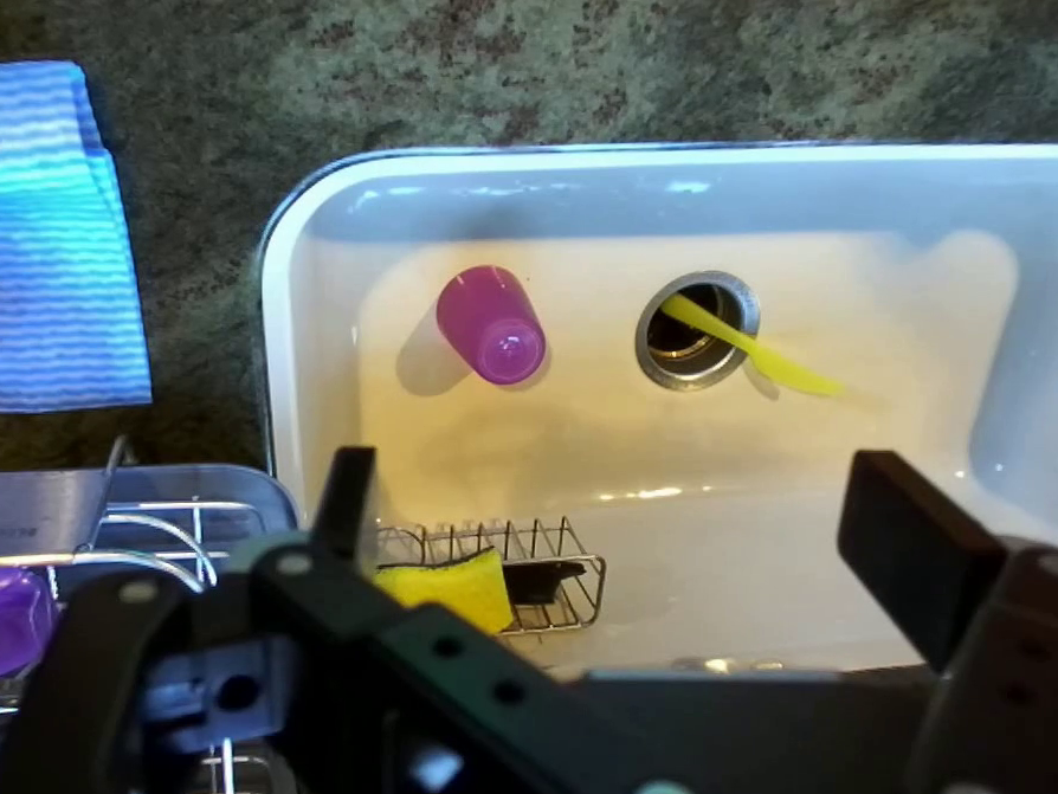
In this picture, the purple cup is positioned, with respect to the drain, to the left.
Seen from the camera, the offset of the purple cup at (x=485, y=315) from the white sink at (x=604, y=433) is 11cm to the left, 9cm up and 15cm back.
